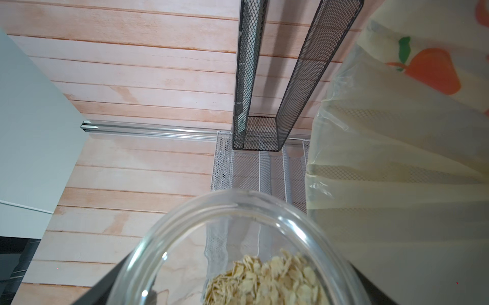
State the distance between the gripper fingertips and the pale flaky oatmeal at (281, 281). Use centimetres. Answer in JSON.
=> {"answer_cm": 3.9}
